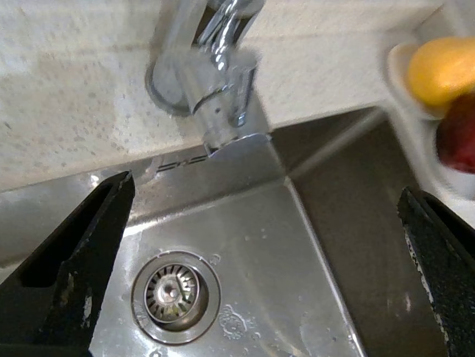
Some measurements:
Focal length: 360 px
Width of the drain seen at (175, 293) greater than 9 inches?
No.

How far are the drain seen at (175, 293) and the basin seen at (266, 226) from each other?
6.8 inches.

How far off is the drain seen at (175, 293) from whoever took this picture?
18.5 inches.

